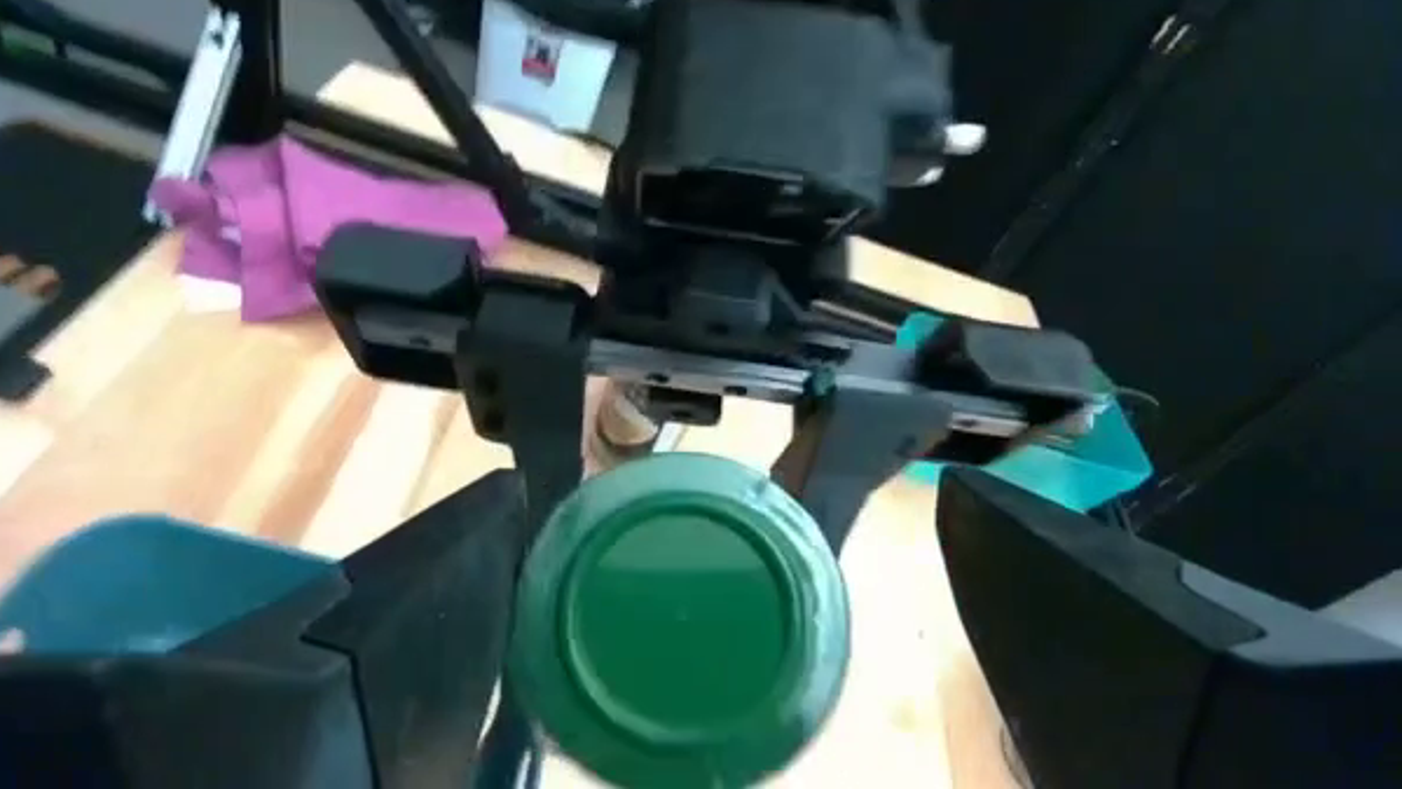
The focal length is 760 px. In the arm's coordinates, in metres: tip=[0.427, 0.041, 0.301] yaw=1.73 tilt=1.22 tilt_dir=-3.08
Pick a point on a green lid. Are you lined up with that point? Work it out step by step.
Green lid: pixel (682, 614)
Spot straight below the gripper: (731, 500)
Offset right in the image ~ -0.005 m
Offset up in the image ~ -0.015 m
Image right, in the arm's axes = (cos(yaw), sin(yaw)) = (cos(1.73), sin(1.73)) = (-0.159, 0.987)
Image up, in the arm's axes = (-sin(yaw), cos(yaw)) = (-0.987, -0.159)
Move = offset right * image right + offset up * image up = -0.005 * (-0.159, 0.987) + (-0.015) * (-0.987, -0.159) = (0.016, -0.003) m
Goal = tip + move = (0.427, 0.041) + (0.016, -0.003) = (0.443, 0.038) m
Length of the move = sqrt(0.016**2 + (-0.003)**2) = 0.016 m
Lined up (within 0.02 m)? 0.016 < 0.02, so yes
